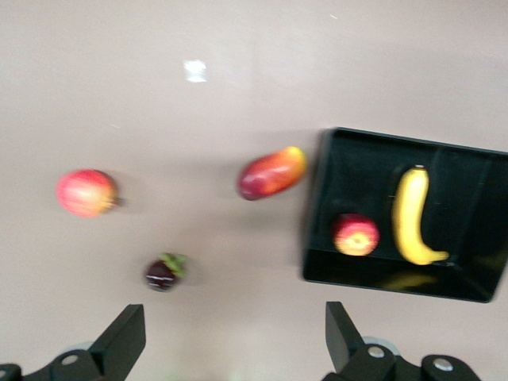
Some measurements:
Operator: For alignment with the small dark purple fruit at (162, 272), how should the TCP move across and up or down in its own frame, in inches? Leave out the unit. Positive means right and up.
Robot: [-6.1, -4.3]
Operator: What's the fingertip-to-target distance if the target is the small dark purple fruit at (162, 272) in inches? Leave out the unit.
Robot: 16.2
